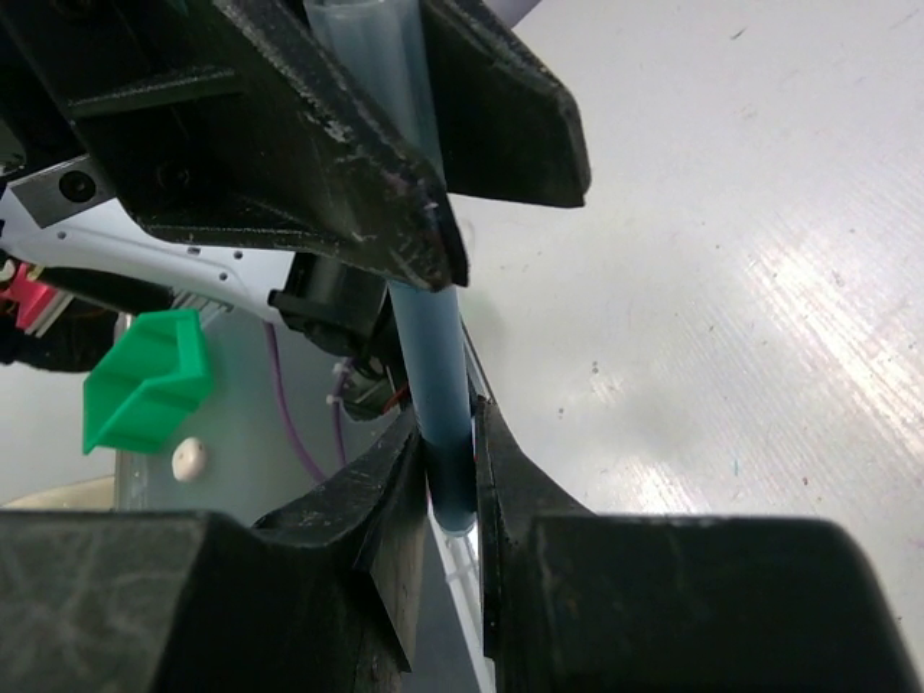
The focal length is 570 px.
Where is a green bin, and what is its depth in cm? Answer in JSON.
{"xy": [165, 390], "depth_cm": 67.5}
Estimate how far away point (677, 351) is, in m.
0.382
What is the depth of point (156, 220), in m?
0.109
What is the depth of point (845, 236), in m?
0.343
